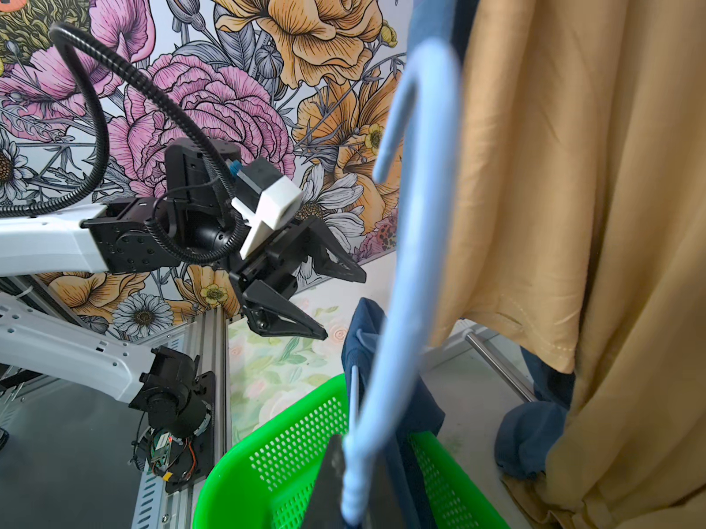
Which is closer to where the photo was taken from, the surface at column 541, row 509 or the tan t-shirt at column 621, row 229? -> tan t-shirt at column 621, row 229
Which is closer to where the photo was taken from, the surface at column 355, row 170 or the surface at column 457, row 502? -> surface at column 457, row 502
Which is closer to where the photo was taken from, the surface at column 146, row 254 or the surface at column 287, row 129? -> surface at column 146, row 254
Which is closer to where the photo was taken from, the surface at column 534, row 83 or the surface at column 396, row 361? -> surface at column 396, row 361
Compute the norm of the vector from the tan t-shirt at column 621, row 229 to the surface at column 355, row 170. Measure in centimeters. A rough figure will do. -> 63
